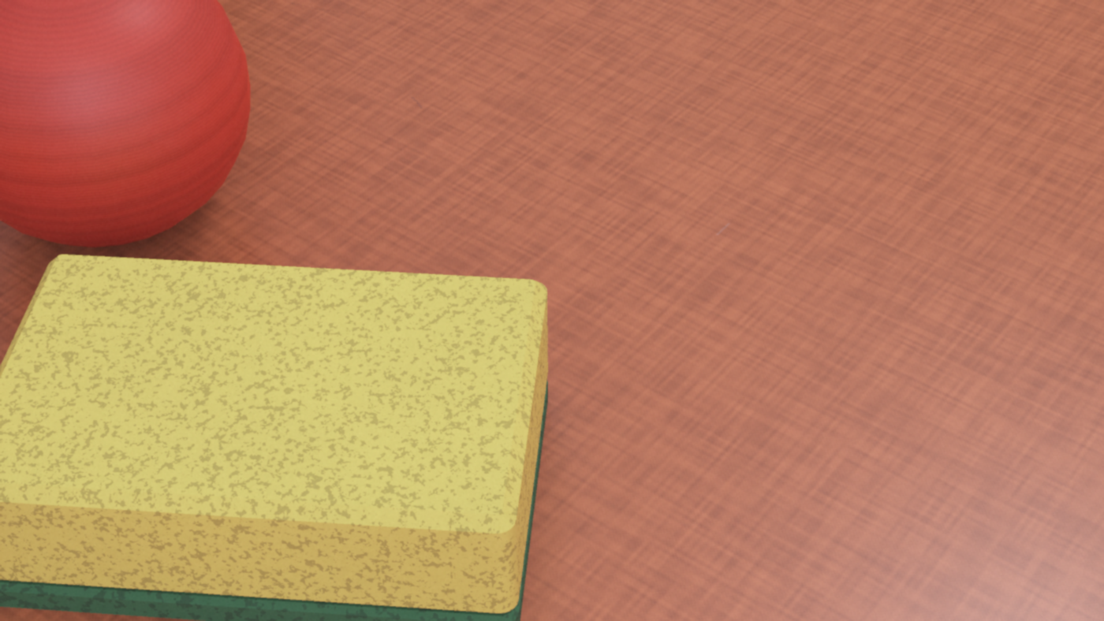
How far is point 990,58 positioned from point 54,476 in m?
0.233

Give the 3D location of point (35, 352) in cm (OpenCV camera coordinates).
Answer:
(-8.3, 0.7, 27.3)

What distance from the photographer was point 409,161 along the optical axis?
358 mm

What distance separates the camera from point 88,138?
30.1 cm

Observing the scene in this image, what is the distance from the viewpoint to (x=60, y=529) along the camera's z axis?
0.255m

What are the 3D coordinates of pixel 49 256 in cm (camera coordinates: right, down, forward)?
(-10.0, -1.1, 33.6)

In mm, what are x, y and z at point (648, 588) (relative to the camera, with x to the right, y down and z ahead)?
(16, 45, 273)

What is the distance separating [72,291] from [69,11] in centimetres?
5.4

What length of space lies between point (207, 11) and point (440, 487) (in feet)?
0.382

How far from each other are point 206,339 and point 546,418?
0.063m

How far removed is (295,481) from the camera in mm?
252

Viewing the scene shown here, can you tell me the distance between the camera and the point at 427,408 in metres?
0.263

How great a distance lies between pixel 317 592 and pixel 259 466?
0.022 meters

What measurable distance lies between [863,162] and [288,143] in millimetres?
122

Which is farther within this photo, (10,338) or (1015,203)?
(1015,203)

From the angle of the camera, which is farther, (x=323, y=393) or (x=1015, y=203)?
(x=1015, y=203)

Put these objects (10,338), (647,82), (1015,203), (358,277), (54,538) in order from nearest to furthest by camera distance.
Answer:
(54,538), (358,277), (10,338), (1015,203), (647,82)

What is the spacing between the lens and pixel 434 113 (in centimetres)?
37.1

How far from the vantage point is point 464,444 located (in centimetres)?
25.8

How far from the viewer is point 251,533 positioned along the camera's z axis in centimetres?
25.2

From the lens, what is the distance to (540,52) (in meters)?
0.388

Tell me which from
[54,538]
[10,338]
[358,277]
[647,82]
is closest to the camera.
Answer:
[54,538]
